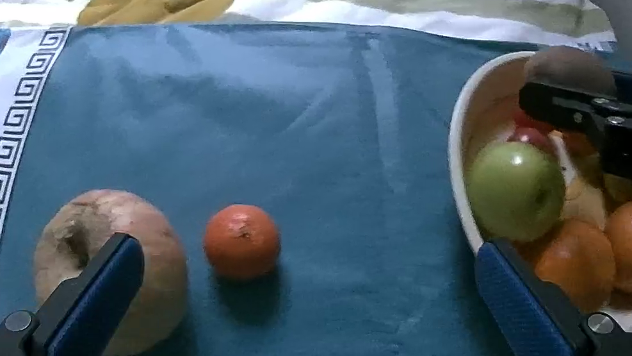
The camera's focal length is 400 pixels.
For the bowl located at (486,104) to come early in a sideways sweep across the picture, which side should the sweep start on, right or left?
Right.

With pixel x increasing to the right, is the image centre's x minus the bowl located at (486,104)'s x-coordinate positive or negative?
Negative.

